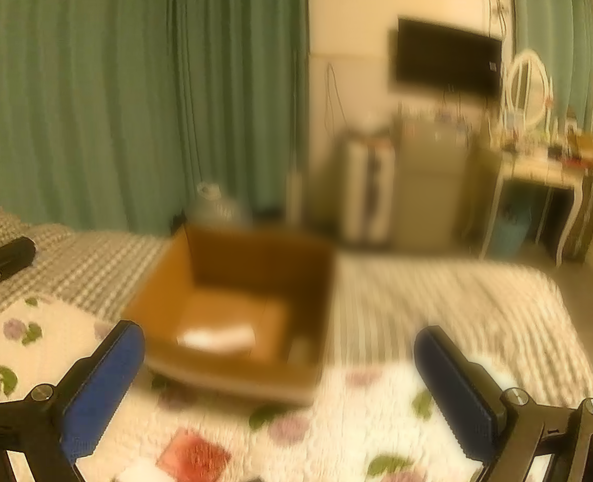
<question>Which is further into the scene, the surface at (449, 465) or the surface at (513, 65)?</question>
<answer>surface at (513, 65)</answer>
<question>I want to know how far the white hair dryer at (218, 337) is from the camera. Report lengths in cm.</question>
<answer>38.3</answer>
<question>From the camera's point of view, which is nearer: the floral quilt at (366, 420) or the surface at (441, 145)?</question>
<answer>floral quilt at (366, 420)</answer>
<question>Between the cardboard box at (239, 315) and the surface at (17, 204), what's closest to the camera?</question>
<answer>cardboard box at (239, 315)</answer>
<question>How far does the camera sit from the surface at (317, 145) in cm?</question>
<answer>210.0</answer>
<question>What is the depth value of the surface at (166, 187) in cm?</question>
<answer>200.2</answer>
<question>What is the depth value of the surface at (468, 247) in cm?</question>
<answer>195.5</answer>
